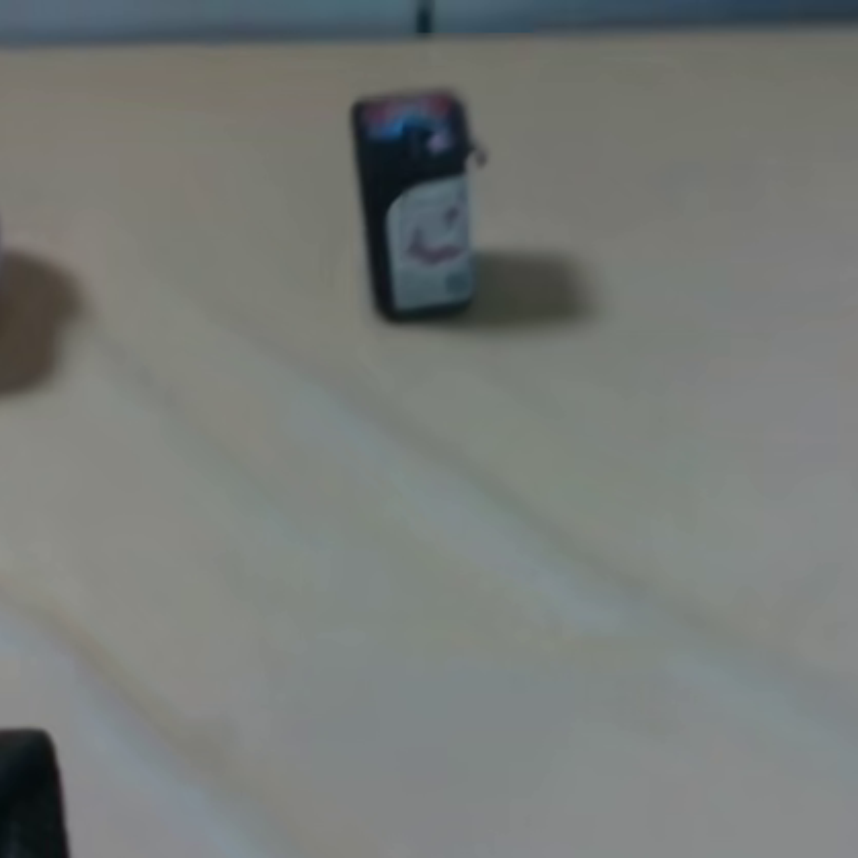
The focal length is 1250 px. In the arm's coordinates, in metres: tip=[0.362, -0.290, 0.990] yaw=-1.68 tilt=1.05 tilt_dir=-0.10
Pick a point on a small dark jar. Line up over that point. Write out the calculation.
Small dark jar: pixel (417, 202)
Where the gripper would land: below the image
Gap right in the image: about -0.015 m
Gap up in the image: about 0.325 m
Image right, in the arm's axes = (cos(yaw), sin(yaw)) = (cos(-1.68), sin(-1.68)) = (-0.109, -0.994)
Image up, in the arm's axes = (-sin(yaw), cos(yaw)) = (0.994, -0.109)
Move = gap right * image right + gap up * image up = -0.015 * (-0.109, -0.994) + 0.325 * (0.994, -0.109) = (0.325, -0.021) m
Goal = tip + move = (0.362, -0.290) + (0.325, -0.021) = (0.687, -0.311) m
Distance to move = sqrt(0.325^2 + (-0.021)^2) = 0.326 m
Lined up before the move (within 0.02 m)? 0.326 >= 0.02, so no
